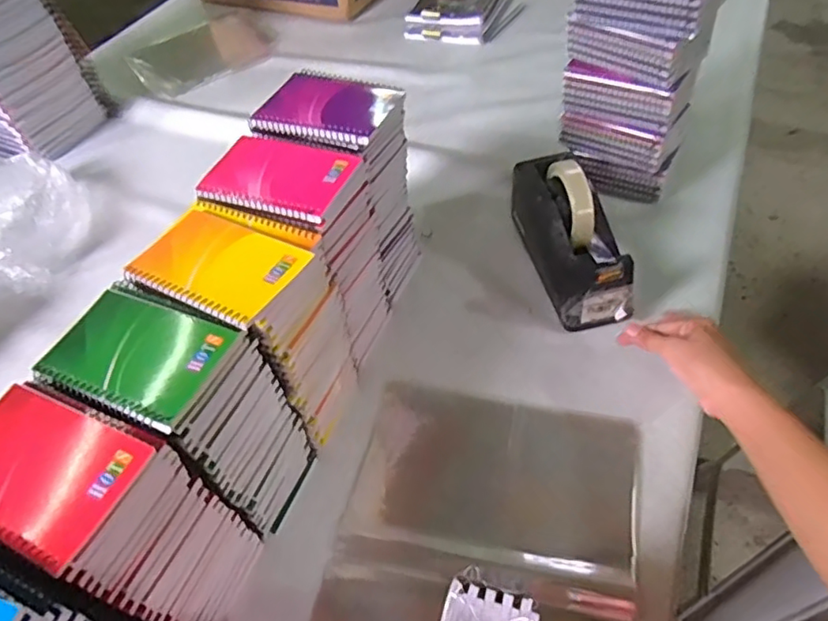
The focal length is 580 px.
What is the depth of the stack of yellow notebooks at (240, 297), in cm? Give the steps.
Opposite edges: (172, 224), (355, 387)
Real span ≈ 22.5 cm
Span in the image = √((355 - 172)² + (387 - 224)²) = 245 px
Depth = focal length · real span / span in the image = 580 · 22.5 / 245 = 53.3 cm
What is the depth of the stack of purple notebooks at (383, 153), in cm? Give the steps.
Opposite edges: (281, 86), (418, 257)
Real span ≈ 24.6 cm
Span in the image = √((418 - 281)² + (257 - 86)²) = 219 px
Depth = focal length · real span / span in the image = 580 · 24.6 / 219 = 65.2 cm
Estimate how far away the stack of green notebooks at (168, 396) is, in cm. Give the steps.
Opposite edges: (78, 318), (307, 474)
Real span ≈ 23.5 cm
Span in the image = √((307 - 78)² + (474 - 318)²) = 277 px
Depth = focal length · real span / span in the image = 580 · 23.5 / 277 = 49.2 cm
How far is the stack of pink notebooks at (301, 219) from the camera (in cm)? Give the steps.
Opposite edges: (224, 154), (386, 324)
Real span ≈ 24.0 cm
Span in the image = √((386 - 224)² + (324 - 154)²) = 235 px
Depth = focal length · real span / span in the image = 580 · 24.0 / 235 = 59.2 cm
